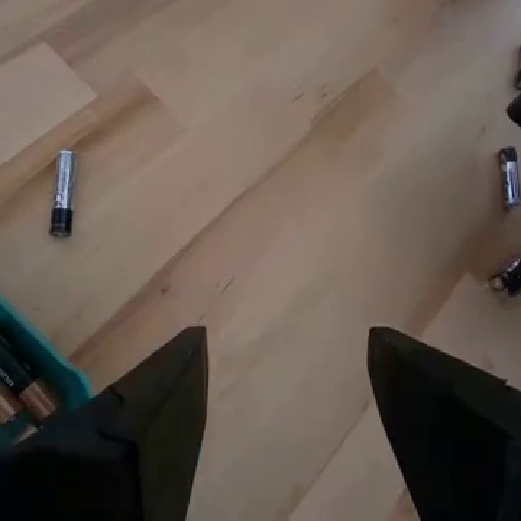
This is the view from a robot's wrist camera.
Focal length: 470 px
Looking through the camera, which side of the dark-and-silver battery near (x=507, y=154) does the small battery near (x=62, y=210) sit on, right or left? Left.
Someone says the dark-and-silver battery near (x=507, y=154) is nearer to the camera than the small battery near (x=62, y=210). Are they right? No.
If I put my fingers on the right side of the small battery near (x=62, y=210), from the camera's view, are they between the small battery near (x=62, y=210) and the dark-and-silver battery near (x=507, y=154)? Yes.
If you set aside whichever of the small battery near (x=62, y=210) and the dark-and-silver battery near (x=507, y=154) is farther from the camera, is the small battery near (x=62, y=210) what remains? Yes.
